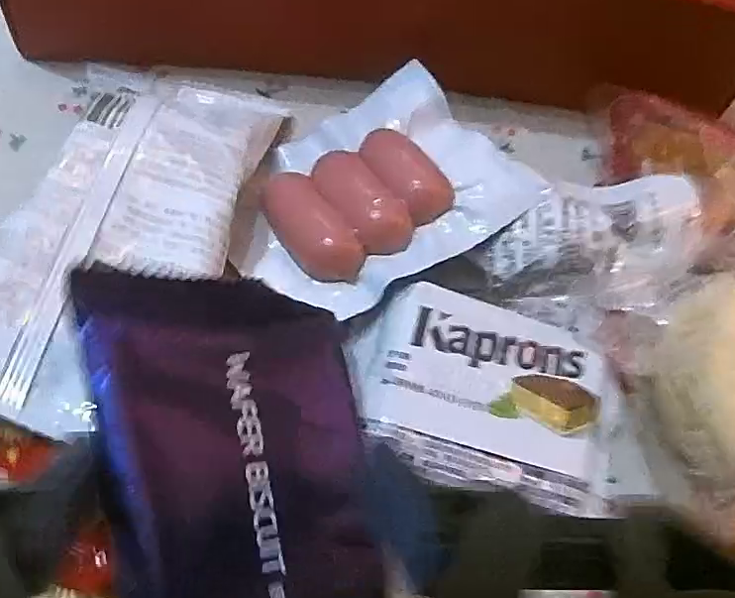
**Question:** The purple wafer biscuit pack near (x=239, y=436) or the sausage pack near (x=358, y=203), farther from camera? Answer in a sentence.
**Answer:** The sausage pack is deeper.

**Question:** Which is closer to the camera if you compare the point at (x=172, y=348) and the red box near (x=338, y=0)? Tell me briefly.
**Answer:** The point at (x=172, y=348).

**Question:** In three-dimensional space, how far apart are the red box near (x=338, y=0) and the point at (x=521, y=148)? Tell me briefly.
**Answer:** Roughly 3.4 inches.

